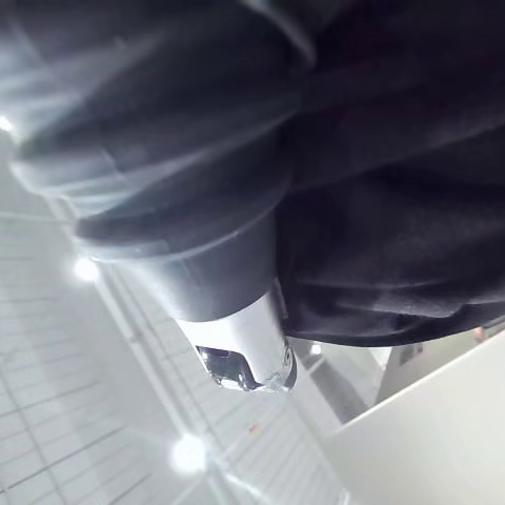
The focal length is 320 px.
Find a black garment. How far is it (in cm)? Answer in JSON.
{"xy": [183, 86], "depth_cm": 4.4}
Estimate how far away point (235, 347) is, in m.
0.083
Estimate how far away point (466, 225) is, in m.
0.068
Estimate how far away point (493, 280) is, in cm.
7.5
